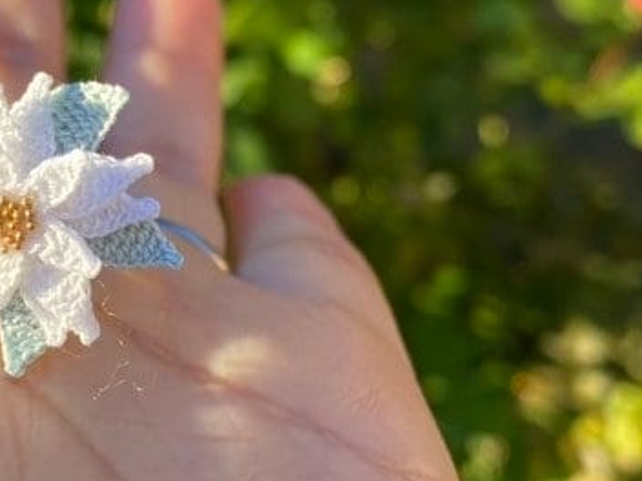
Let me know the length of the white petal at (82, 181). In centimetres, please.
1.3 centimetres.
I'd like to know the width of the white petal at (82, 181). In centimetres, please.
0.6 centimetres.
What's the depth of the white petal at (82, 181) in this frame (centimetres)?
20.4 centimetres.
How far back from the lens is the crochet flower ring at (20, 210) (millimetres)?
206 millimetres.
